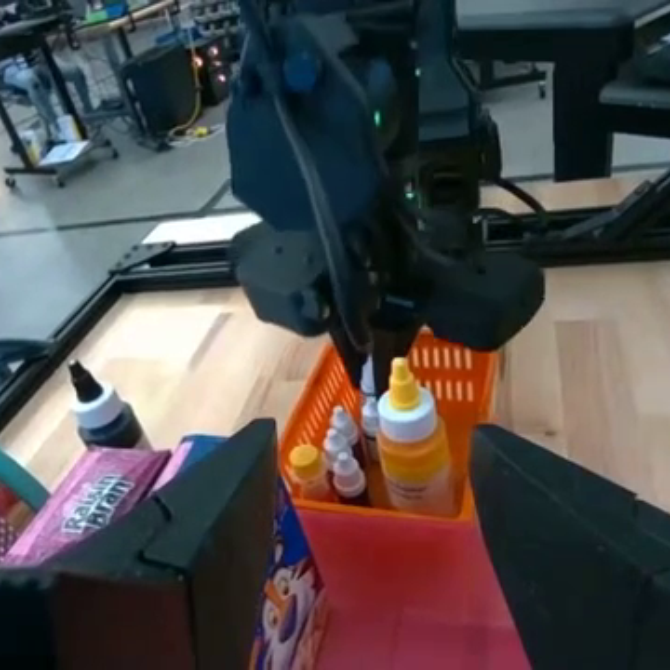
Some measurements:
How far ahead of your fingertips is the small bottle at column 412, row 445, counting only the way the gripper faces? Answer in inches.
6.1 in.
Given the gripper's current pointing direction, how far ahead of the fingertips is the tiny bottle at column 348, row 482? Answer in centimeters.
About 19.3 cm along the axis.
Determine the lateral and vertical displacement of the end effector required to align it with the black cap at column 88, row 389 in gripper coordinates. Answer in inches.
The sideways and vertical offset from the gripper's axis to the black cap at column 88, row 389 is 5.7 in to the left and 3.5 in down.
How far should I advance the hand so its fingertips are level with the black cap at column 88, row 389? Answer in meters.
Approx. 0.220 m.
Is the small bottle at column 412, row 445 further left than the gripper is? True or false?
false
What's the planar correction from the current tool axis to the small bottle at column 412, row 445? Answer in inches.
The gripper should go 1.3 in to the right and 3.5 in down.
